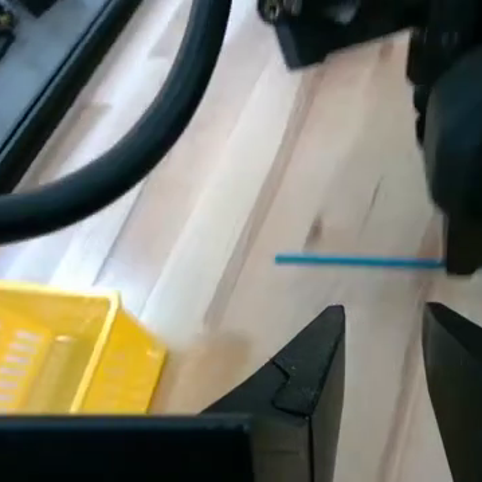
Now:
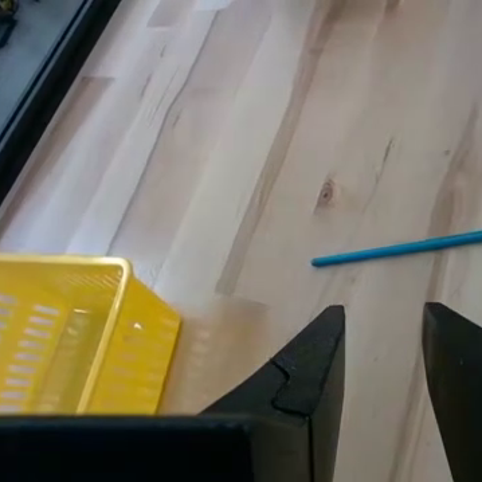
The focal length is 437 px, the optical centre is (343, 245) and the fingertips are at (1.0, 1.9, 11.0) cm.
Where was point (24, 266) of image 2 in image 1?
[9, 293]
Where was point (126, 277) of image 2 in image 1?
[115, 307]
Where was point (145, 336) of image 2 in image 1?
[130, 366]
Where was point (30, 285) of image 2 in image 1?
[13, 311]
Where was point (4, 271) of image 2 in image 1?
out of view
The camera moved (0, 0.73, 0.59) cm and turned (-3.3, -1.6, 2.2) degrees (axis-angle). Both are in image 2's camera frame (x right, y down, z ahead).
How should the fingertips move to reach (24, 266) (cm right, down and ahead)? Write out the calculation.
Same point in image 1: (9, 293)
Lens distortion: small
Corrected for the turn = (9, 293) rotated by (3.3, 1.6, -2.2) degrees = (31, 279)
Parallax in y = 279 - 266 = 13 px
Pixels from centre = 279 - 245 = 34 px
Depth = (focal length * move down - pixels from centre * move ahead) / parallax = (437 * 0.73 - 34 * 0.59) / 13 = (319.01 - 20.06) / 13 = 298.95 / 13 = 23.0 cm
Right of the camera ≈ -17.0 cm
Down from the camera ≈ 1.1 cm
From the fingertips = (right, down, depth) - fingertips = (-17.0, 1.1, 23.0) - (1.0, 1.9, 11.0) = (-18.0, -0.8, 12.0) cm
Between the fingers? no
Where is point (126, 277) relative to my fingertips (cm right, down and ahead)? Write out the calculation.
Same point in image 1: (115, 307)
Lens distortion: small, but the point shifts too little to triangulate reliably
Estimated depth ≈ 19.1 cm
Right of the camera = (x - centre x) * depth / focal length = (126 - 343) * 19.1 / 437 = -9.5 cm
Down from the camera = (y - centre y) * depth / focal length = (277 - 245) * 19.1 / 437 = 1.4 cm
From the fingertips = (right, down, depth) - fingertips = (-9.5, 1.4, 19.1) - (1.0, 1.9, 11.0) = (-10.5, -0.5, 8.1) cm
Between the fingers? no
